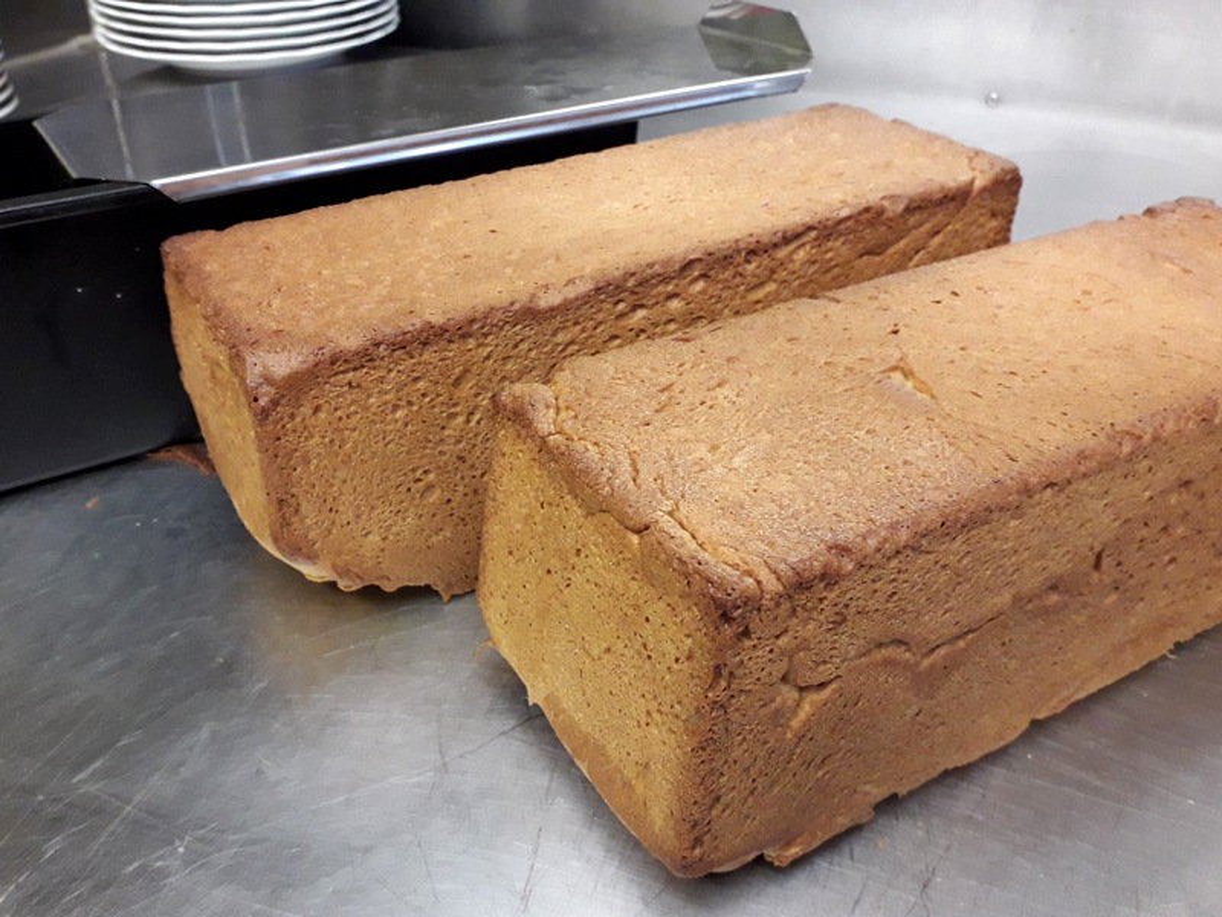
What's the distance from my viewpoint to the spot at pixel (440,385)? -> Roughly 0.685 m
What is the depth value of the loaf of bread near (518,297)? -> Roughly 0.684 m
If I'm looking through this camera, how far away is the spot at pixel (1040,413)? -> Roughly 0.623 m
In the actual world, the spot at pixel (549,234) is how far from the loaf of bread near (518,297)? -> Roughly 0.052 m
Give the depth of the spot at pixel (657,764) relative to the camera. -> Roughly 0.600 m
